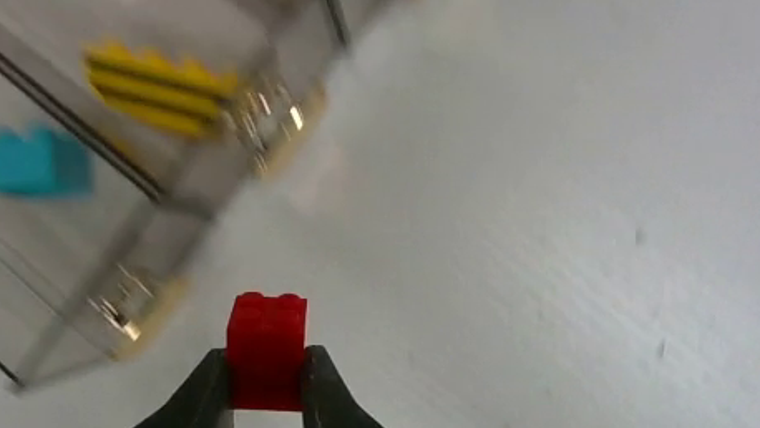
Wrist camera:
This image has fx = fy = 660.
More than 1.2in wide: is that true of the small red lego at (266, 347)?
No.
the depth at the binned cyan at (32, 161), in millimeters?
240
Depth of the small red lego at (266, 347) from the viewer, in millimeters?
136
